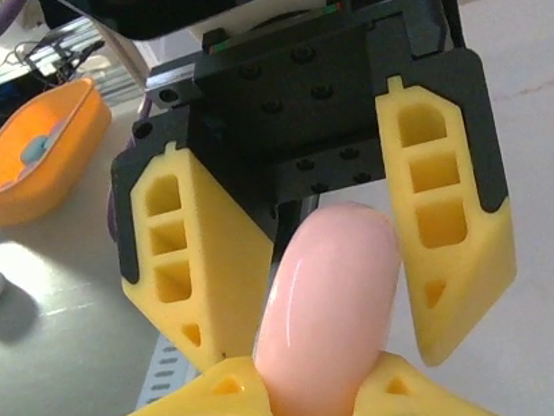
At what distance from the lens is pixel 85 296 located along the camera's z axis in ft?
1.774

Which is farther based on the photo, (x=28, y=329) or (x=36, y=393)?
(x=28, y=329)

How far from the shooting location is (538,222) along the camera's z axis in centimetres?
36.1

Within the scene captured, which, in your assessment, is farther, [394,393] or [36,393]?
[36,393]

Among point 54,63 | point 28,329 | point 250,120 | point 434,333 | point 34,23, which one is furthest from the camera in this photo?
point 34,23

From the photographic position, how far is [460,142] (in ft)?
0.377

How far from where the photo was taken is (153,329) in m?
0.466

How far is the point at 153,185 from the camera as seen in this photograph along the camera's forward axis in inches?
5.67

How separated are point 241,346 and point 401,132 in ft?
0.221

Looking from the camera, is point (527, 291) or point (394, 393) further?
point (527, 291)

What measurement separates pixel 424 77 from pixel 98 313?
46.1 cm

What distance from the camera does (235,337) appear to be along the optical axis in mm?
136

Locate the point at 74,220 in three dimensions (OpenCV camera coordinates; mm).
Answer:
(-246, 15, 659)

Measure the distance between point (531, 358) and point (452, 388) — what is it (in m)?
0.049

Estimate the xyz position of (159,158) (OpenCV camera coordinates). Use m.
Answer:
(-0.032, -0.014, 0.146)

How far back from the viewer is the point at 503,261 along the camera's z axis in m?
0.114

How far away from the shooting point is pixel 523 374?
0.297m

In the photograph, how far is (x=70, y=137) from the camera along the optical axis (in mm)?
707

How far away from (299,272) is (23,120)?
848 mm

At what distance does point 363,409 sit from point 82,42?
1198mm

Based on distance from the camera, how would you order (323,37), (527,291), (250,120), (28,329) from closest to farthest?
(323,37) < (250,120) < (527,291) < (28,329)

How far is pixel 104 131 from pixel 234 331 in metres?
0.696

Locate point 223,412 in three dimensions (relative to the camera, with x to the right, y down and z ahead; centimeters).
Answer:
(-0.7, 2.8, 7.3)
